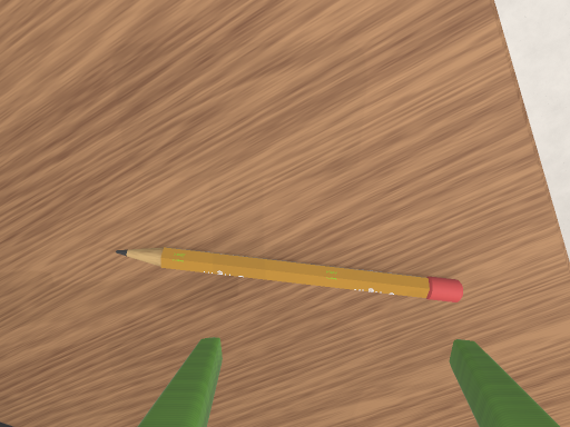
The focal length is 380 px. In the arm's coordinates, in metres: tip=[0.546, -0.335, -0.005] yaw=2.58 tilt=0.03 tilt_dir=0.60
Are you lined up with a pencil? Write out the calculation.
Pencil: pixel (301, 272)
Going straight down, the gripper lands at: (327, 276)
Gap right in the image ≈ -0.009 m
Gap up in the image ≈ 0.001 m
Image right, in the arm's axes = (cos(yaw), sin(yaw)) = (cos(2.58), sin(2.58)) = (-0.846, 0.533)
Image up, in the arm's axes = (-sin(yaw), cos(yaw)) = (-0.533, -0.846)
Move = gap right · image right + gap up · image up = -0.009 · (-0.846, 0.533) + 0.001 · (-0.533, -0.846) = (0.007, -0.006) m
New position = tip + move = (0.546, -0.335) + (0.007, -0.006) = (0.553, -0.341) m
Distance to move = √(0.007² + (-0.006)²) = 0.009 m
Lined up (within 0.02 m)? 0.009 < 0.02, so yes
